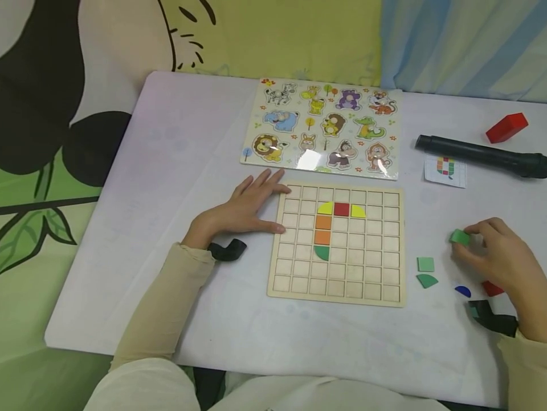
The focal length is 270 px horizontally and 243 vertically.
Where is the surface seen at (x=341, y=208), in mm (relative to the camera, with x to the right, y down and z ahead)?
(119, 6, 458)

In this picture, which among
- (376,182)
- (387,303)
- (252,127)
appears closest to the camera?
(387,303)

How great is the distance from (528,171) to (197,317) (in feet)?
2.03

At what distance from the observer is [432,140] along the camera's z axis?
18.00 inches

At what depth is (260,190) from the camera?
460 mm

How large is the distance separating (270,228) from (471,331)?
1.192ft

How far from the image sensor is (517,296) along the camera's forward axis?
30.8cm

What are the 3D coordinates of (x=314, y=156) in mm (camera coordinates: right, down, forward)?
(77, -101, 496)

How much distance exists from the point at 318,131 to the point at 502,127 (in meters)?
0.34

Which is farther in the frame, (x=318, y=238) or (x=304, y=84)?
(x=304, y=84)

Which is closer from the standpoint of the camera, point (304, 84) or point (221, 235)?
point (221, 235)

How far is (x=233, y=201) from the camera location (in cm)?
44.8

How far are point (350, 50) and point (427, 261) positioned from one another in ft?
1.40

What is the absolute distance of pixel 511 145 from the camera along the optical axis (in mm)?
470

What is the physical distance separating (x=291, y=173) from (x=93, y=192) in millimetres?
356

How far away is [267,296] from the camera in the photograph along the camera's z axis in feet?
1.41

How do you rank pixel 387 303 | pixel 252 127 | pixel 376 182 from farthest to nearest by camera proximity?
pixel 252 127 > pixel 376 182 > pixel 387 303

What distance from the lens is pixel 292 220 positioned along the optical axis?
0.47m

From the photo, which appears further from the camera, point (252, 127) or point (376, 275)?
point (252, 127)

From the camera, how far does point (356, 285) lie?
0.42 m

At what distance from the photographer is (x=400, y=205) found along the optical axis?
1.465 feet

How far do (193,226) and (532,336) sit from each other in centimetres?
47.1

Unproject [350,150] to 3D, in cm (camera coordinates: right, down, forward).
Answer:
(14.7, -11.6, 49.3)
